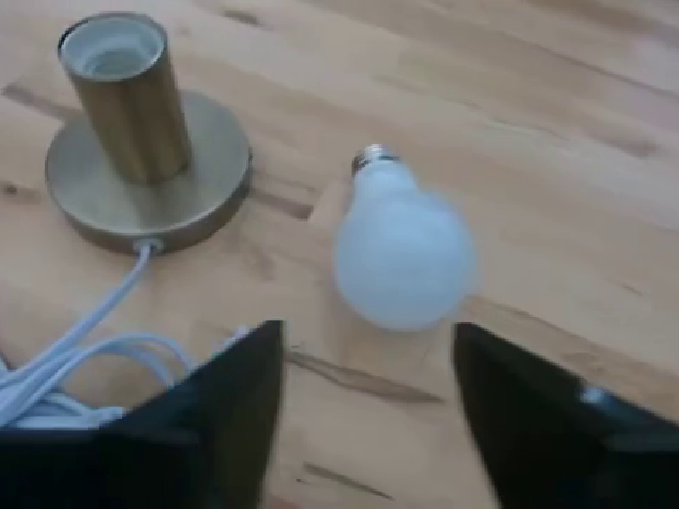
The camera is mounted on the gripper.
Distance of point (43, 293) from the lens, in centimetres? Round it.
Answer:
20 cm
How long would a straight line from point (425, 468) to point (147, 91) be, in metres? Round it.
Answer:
0.19 m
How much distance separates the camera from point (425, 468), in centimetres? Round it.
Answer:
19 cm
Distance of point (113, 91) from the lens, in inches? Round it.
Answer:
7 in
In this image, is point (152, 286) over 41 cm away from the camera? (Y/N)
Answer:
N
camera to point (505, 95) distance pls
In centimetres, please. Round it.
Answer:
30 cm
